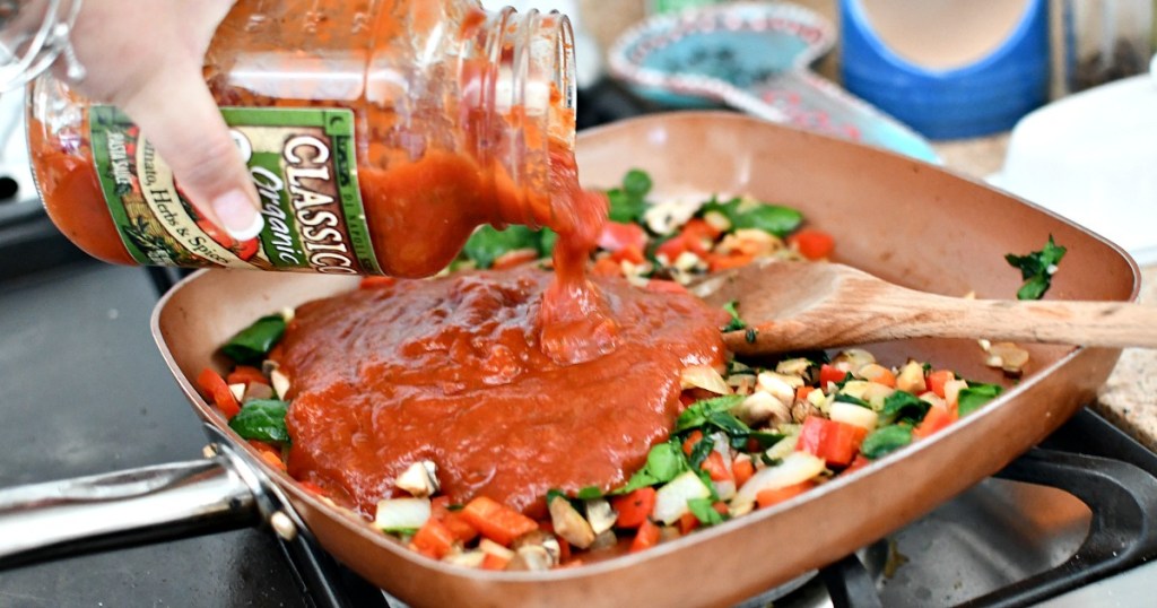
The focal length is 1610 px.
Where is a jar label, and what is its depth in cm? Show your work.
Pixel: (281, 180)
Edges: (101, 182), (359, 202)
Apparent size = √((359 - 101)² + (202 - 182)²) = 259 px
True size ≈ 7.8 cm
Depth = focal length · true size / apparent size = 1610 · 7.8 / 259 = 48.5 cm
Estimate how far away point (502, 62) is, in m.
0.492
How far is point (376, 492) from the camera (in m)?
0.521
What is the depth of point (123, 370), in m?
0.644
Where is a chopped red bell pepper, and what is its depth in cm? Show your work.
Pixel: (831, 440)
Edges: (800, 434), (859, 445)
Apparent size = √((859 - 800)² + (445 - 434)²) = 60 px
True size ≈ 1.9 cm
Depth = focal length · true size / apparent size = 1610 · 1.9 / 60 = 51.0 cm
